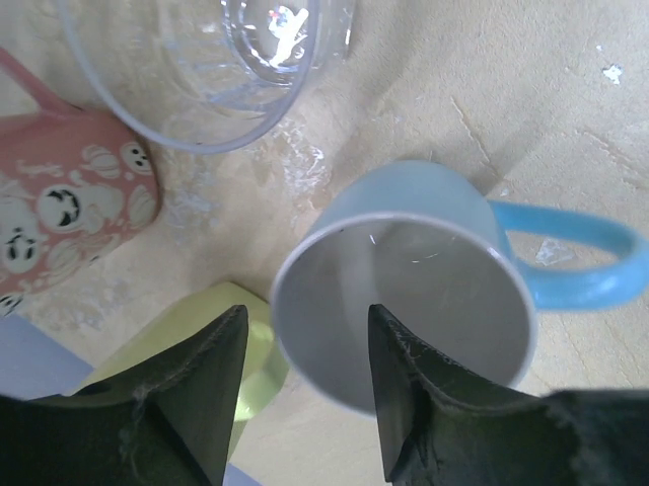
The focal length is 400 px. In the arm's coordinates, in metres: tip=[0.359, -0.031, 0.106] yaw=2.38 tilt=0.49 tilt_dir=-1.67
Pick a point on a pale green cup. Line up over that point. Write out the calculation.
Pale green cup: pixel (261, 376)
Where the gripper would land: (307, 312)
Offset right in the picture: about -0.021 m
Offset up in the picture: about -0.037 m
Picture right, in the arm's axes = (cos(yaw), sin(yaw)) = (cos(2.38), sin(2.38)) = (-0.724, 0.690)
Picture up, in the arm's axes = (-sin(yaw), cos(yaw)) = (-0.690, -0.724)
Move = offset right * picture right + offset up * picture up = -0.021 * (-0.724, 0.690) + (-0.037) * (-0.690, -0.724) = (0.041, 0.012) m
Target = tip + move = (0.359, -0.031) + (0.041, 0.012) = (0.400, -0.019) m
Distance to move = sqrt(0.041^2 + 0.012^2) = 0.043 m
Lined up already (within 0.02 m)? 0.043 >= 0.02, so no
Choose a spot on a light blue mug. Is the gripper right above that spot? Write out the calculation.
Light blue mug: pixel (406, 274)
Where the gripper would land: (307, 312)
Offset right in the picture: about 0.028 m
Offset up in the picture: about -0.028 m (measured in the arm's xy plane; from this camera angle, the point appears above the landing spot)
Picture right, in the arm's axes = (cos(yaw), sin(yaw)) = (cos(2.38), sin(2.38)) = (-0.724, 0.690)
Picture up, in the arm's axes = (-sin(yaw), cos(yaw)) = (-0.690, -0.724)
Move = offset right * picture right + offset up * picture up = 0.028 * (-0.724, 0.690) + (-0.028) * (-0.690, -0.724) = (-0.001, 0.040) m
Target = tip + move = (0.359, -0.031) + (-0.001, 0.040) = (0.358, 0.009) m
Distance to move = sqrt((-0.001)^2 + 0.040^2) = 0.040 m
Lined up (within 0.02 m)? 0.040 >= 0.02, so no
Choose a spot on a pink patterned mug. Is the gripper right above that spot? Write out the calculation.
Pink patterned mug: pixel (71, 213)
Where the gripper would land: (307, 312)
Offset right in the picture: about -0.124 m
Offset up in the picture: about 0.020 m
Picture right, in the arm's axes = (cos(yaw), sin(yaw)) = (cos(2.38), sin(2.38)) = (-0.724, 0.690)
Picture up, in the arm's axes = (-sin(yaw), cos(yaw)) = (-0.690, -0.724)
Move = offset right * picture right + offset up * picture up = -0.124 * (-0.724, 0.690) + 0.020 * (-0.690, -0.724) = (0.076, -0.100) m
Target = tip + move = (0.359, -0.031) + (0.076, -0.100) = (0.435, -0.131) m
Distance to move = sqrt(0.076^2 + (-0.100)^2) = 0.126 m
Lined up (within 0.02 m)? 0.126 >= 0.02, so no
